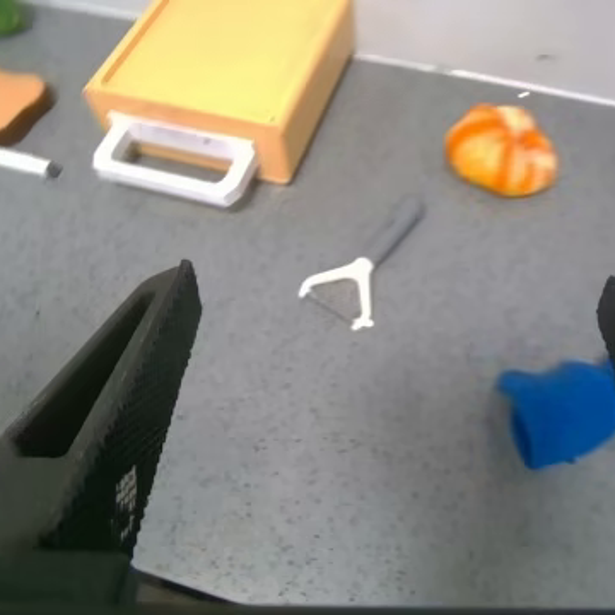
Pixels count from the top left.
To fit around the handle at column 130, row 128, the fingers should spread 6.6 cm.
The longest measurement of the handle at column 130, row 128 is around 15.2 cm.
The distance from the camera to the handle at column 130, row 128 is 52.7 cm.
